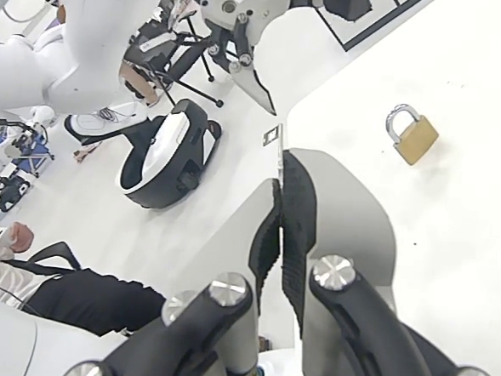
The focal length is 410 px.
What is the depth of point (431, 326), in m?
0.309
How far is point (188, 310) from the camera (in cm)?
8.2
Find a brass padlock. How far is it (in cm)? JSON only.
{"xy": [418, 136], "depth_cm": 41.9}
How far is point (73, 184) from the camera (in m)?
4.788
